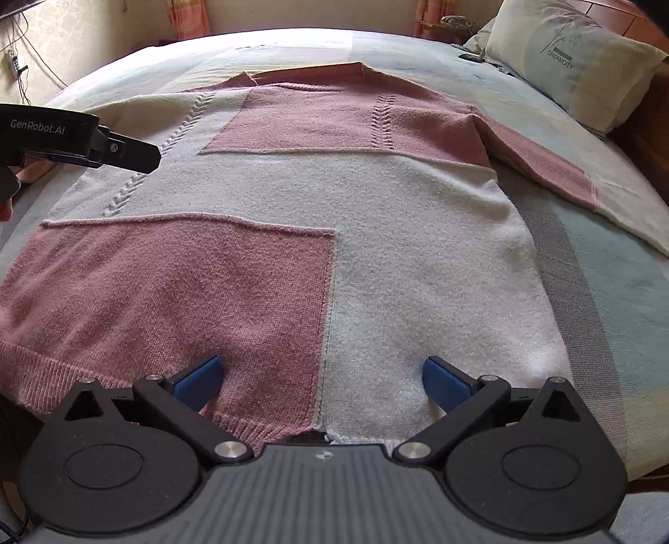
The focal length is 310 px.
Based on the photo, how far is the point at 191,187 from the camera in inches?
9.06

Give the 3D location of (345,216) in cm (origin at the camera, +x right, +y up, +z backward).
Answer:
(1.4, 4.9, -20.8)

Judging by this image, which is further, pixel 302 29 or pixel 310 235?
pixel 302 29

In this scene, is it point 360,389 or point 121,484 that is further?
point 360,389

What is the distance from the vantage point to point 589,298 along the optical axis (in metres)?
0.177

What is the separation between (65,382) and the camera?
0.427 ft

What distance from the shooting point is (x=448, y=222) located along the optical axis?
0.208m

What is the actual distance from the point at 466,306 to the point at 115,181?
31.9 centimetres

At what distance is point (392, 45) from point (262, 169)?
34.98 inches

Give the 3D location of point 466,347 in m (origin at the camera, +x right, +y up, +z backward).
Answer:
(0.075, -0.031, -0.150)

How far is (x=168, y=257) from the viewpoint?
18.1cm

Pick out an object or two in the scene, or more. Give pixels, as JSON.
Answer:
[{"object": "pillow", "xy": [573, 59]}]

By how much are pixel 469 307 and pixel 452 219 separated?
7.6cm

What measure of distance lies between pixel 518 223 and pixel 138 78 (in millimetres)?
859

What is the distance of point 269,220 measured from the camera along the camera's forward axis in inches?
8.10

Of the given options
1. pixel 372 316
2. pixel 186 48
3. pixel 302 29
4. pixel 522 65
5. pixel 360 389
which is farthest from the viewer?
pixel 302 29

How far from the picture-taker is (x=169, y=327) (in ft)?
0.508

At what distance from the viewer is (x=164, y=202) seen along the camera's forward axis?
220 mm
